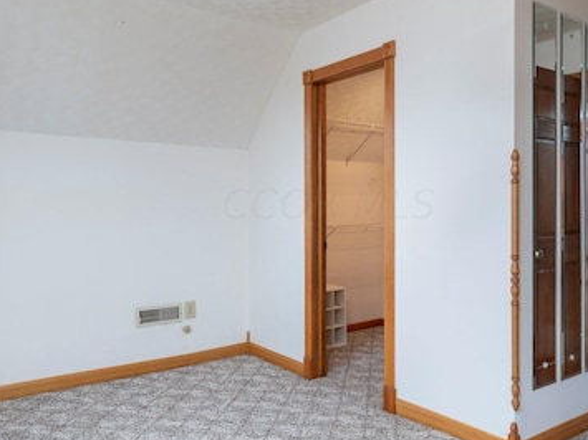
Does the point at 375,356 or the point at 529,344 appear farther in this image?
the point at 375,356

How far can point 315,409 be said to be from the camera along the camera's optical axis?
125 inches

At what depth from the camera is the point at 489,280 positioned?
256 centimetres

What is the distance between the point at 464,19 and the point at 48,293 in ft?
9.76

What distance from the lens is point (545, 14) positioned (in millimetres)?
2539

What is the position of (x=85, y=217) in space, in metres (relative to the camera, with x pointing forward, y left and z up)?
(3.75, 1.37, 0.02)

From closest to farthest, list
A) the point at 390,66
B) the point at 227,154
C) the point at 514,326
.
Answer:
1. the point at 514,326
2. the point at 390,66
3. the point at 227,154

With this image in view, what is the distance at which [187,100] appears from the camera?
3.83m

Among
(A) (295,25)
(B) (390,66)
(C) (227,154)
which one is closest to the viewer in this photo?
(B) (390,66)

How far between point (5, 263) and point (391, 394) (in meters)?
2.44

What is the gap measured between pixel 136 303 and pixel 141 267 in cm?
25

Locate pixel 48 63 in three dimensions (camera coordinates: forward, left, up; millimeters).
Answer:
(3245, 1400, 902)

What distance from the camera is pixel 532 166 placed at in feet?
8.24

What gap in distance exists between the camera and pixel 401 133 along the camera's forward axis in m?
3.02

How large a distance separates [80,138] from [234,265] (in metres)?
1.45

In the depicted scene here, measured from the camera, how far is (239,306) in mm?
4403

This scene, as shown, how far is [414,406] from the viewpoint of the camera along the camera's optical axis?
116 inches

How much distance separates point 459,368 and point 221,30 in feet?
8.08

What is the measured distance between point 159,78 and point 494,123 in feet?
7.08

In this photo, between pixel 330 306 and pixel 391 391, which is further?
pixel 330 306

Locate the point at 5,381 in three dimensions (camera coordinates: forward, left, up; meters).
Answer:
(3.49, 1.73, -0.97)

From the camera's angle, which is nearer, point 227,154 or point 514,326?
point 514,326

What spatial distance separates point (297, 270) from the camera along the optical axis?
3880mm
